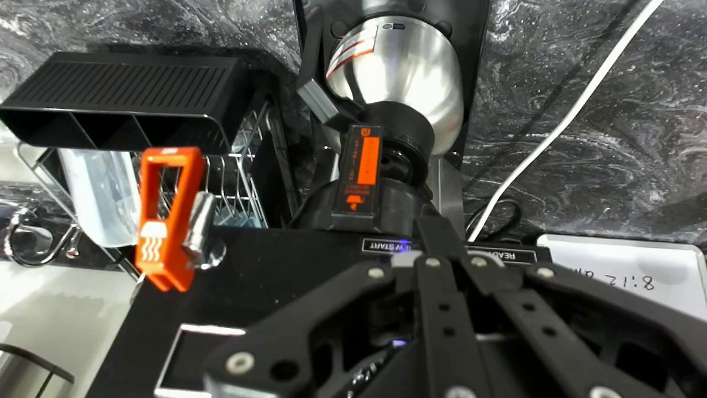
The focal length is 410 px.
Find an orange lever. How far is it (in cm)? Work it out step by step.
Position in the image: (161, 256)
Edge pixels: (165, 291), (173, 147)
Size in pixels = sqrt((173 - 165)^2 + (291 - 147)^2) = 144 px
True size: about 6.8 cm
Distance = focal length * true size / size in pixels = 410 * 6.8 / 144 = 19.4 cm
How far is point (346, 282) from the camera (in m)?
0.114
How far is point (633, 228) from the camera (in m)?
0.723
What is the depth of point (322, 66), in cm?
39.4
